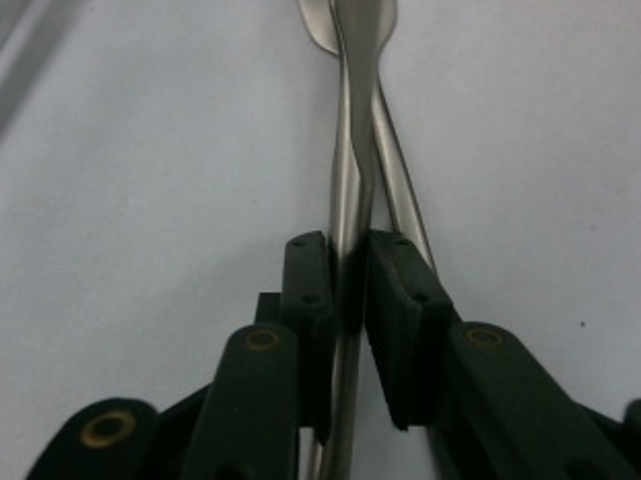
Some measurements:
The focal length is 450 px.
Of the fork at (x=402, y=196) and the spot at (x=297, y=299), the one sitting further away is the fork at (x=402, y=196).
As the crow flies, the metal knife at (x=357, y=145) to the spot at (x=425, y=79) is 2.8 centimeters.
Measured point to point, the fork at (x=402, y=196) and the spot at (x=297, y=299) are 3.9 centimeters apart.
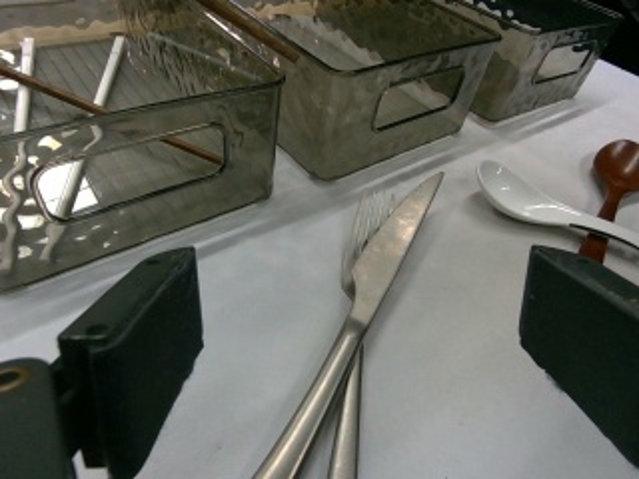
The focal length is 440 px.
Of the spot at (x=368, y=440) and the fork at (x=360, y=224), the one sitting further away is the fork at (x=360, y=224).
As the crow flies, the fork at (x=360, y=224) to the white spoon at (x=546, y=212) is 12.1 centimeters.
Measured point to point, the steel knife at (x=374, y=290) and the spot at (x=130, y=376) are 15.2 centimeters apart.
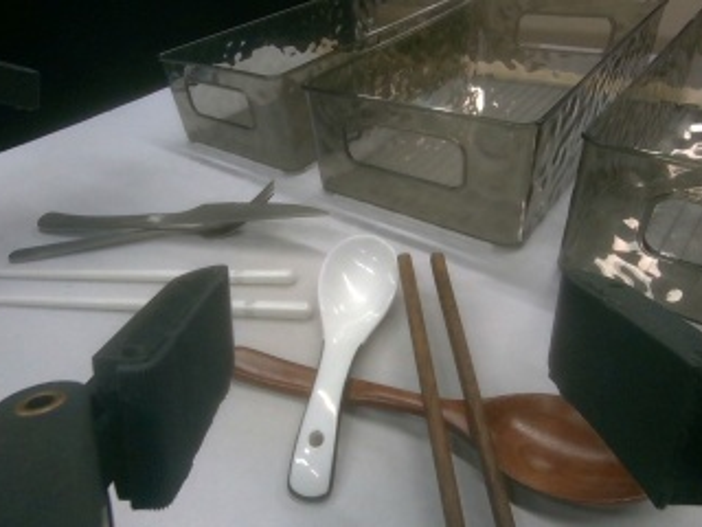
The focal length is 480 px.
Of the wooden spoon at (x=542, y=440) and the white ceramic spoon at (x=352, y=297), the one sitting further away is the white ceramic spoon.
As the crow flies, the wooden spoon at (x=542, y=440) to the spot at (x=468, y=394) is 3.0 centimeters.
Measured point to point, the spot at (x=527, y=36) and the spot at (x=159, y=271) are 38.9 centimeters apart.
